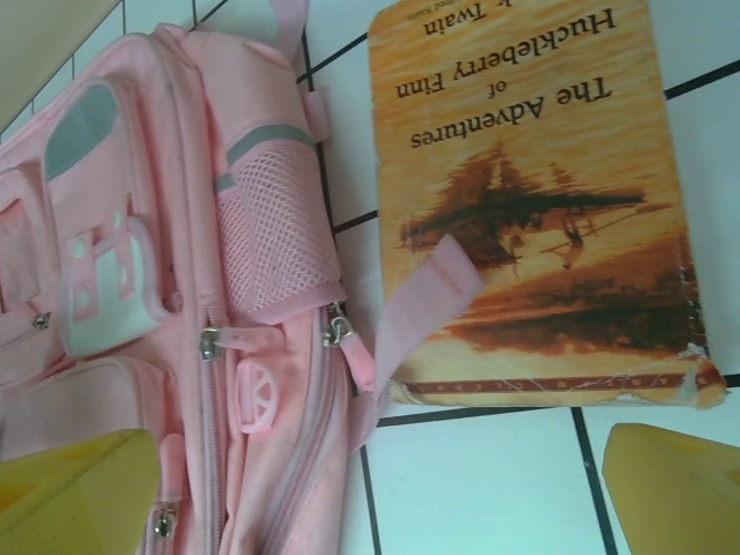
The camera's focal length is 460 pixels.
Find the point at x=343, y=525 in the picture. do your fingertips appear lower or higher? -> The fingertips are higher in the picture.
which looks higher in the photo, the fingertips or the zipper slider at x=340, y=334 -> In the photo, the zipper slider at x=340, y=334 appears higher than the fingertips.
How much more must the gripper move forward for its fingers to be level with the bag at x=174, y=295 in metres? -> Only counting the approach direction, the bag at x=174, y=295 is forward of the fingertip plane by 0.144 m.
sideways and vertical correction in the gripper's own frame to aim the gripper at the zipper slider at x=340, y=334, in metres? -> The in-plane displacement from the gripper axis to the zipper slider at x=340, y=334 amounts to 0.015 m left and 0.040 m down.
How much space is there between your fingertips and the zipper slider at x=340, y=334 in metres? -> The gap from the gripper tips to the zipper slider at x=340, y=334 is around 0.113 m.
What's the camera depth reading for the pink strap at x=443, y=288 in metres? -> The pink strap at x=443, y=288 lies at roughly 0.172 m from the camera.
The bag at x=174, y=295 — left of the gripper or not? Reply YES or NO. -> YES
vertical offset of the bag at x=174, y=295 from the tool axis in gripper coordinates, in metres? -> The up/down move of the end effector in its own frame that lines it up with the bag at x=174, y=295 is 0.041 m down.
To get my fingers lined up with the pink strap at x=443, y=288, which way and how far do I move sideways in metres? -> The left/right displacement of the pink strap at x=443, y=288 relative to the tool tip is 0.025 m right.
